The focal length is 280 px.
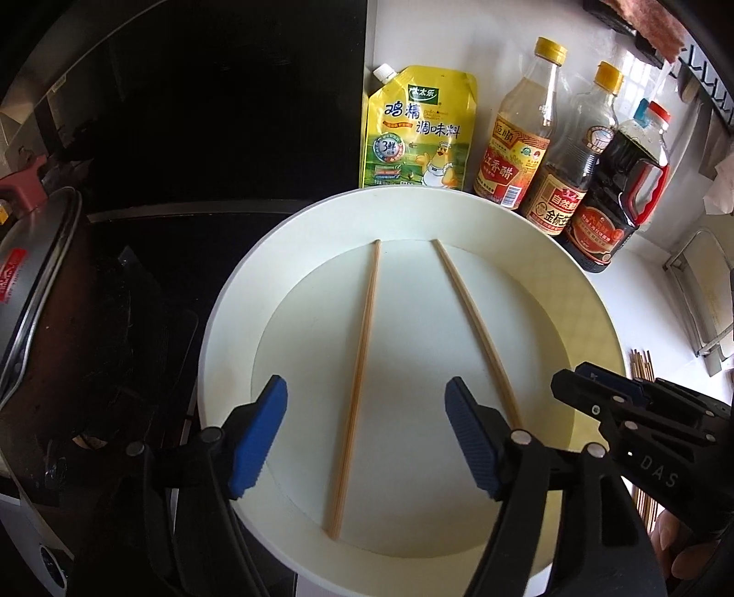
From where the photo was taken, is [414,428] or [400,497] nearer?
[400,497]

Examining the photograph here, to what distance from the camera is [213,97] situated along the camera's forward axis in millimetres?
192

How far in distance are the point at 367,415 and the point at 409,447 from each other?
0.036m

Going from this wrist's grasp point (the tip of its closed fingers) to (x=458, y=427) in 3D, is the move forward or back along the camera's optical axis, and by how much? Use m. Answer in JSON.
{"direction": "back", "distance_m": 0.036}

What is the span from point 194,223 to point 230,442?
0.324 m

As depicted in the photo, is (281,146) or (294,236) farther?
(281,146)

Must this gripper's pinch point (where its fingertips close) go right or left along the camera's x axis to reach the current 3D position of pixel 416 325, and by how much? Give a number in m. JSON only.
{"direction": "right", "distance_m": 0.039}

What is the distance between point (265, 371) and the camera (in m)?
0.189

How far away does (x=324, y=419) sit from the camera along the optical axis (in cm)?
17.4

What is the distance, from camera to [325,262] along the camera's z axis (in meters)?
0.242

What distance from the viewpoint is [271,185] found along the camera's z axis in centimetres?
29.0

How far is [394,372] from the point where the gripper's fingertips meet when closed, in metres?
0.069

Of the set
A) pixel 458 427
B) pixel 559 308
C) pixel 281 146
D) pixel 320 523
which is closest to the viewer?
pixel 458 427

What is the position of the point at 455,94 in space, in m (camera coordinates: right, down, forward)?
(0.102, -0.243, 0.241)

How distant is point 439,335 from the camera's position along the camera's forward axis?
213 mm

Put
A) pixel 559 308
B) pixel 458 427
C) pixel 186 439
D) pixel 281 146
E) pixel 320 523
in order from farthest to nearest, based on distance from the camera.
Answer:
pixel 281 146, pixel 559 308, pixel 186 439, pixel 320 523, pixel 458 427

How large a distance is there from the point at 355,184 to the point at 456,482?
0.293m

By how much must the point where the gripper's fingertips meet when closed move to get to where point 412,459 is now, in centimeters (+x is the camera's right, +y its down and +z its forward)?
(3.0, 6.4, 3.3)

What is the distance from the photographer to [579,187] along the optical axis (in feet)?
0.760

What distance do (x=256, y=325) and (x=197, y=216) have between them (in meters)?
0.222

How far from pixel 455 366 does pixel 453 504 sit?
10.2cm

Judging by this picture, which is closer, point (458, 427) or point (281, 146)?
point (458, 427)

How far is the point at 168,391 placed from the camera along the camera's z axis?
6.73 inches

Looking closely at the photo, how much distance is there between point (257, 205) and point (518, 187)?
0.308 m

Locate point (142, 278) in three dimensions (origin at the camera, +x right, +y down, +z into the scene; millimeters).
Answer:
(-204, -27, 195)

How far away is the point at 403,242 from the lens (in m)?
0.260

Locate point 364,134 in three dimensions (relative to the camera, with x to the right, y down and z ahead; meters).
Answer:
(-0.002, -0.193, 0.271)
